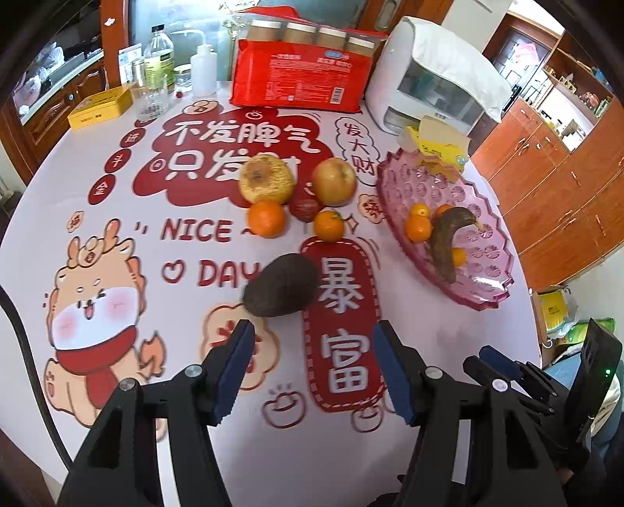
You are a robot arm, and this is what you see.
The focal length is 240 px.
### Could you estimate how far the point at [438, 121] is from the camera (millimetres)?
393 mm.

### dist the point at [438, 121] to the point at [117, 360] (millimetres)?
668 mm.

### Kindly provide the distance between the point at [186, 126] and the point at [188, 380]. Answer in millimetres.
456 mm.

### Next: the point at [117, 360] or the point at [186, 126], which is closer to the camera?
The point at [117, 360].

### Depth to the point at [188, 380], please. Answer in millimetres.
70 mm.

